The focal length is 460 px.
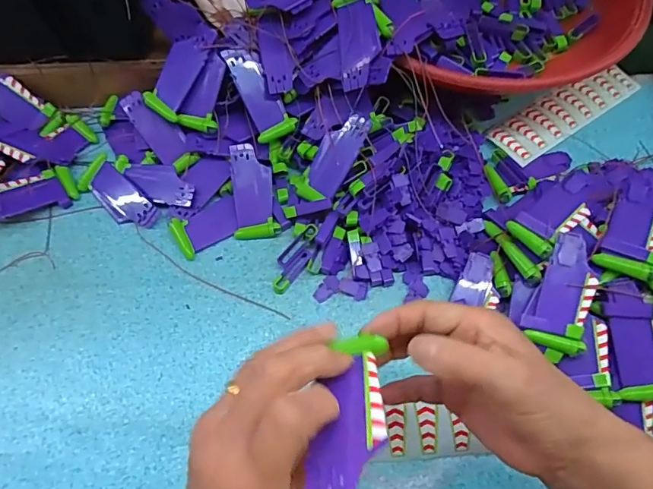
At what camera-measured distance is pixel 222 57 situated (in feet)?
1.37

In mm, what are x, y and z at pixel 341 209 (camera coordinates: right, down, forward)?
(14, -32, 414)

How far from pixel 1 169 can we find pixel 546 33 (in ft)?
1.76

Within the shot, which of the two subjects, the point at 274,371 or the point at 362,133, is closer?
the point at 274,371

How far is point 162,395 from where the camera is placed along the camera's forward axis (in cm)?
37.4

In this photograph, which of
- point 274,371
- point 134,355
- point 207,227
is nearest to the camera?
point 274,371

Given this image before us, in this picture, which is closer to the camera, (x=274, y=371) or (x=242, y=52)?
(x=274, y=371)

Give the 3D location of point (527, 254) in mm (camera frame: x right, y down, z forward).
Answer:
(168, 9, 383)

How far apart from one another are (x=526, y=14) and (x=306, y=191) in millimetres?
285

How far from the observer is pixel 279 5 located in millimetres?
408

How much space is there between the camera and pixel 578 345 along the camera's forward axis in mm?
343

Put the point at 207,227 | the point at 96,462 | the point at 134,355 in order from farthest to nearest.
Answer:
the point at 207,227 → the point at 134,355 → the point at 96,462

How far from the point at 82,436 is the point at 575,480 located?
0.34 metres

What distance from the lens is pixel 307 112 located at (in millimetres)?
438

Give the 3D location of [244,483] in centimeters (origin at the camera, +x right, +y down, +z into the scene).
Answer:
(-3.3, 9.6, 18.4)

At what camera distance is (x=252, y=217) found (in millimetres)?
429

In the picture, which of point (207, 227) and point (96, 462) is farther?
point (207, 227)

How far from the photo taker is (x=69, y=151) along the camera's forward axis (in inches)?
18.23

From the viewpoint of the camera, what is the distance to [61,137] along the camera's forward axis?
463 mm

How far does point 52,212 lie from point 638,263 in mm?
511

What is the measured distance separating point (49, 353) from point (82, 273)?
0.07 m

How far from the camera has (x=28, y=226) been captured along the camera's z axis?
437 millimetres

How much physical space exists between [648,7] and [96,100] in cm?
54.8
